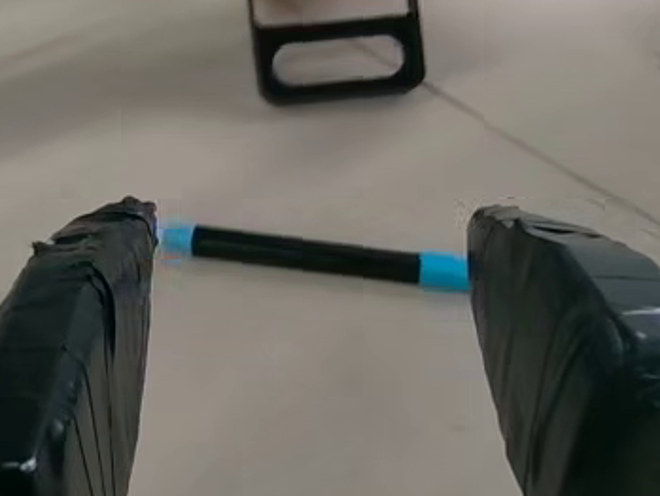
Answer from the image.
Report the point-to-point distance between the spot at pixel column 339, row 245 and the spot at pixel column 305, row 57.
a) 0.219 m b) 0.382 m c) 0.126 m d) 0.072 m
c
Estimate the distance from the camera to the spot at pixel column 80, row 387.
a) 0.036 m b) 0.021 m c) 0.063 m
c
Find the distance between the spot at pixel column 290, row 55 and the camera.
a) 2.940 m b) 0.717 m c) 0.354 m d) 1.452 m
c
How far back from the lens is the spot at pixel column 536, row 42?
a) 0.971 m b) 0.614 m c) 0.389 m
c
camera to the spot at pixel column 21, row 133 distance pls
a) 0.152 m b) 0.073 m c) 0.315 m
c
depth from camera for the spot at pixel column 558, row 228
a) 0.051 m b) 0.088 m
b
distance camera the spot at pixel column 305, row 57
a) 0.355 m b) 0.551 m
a
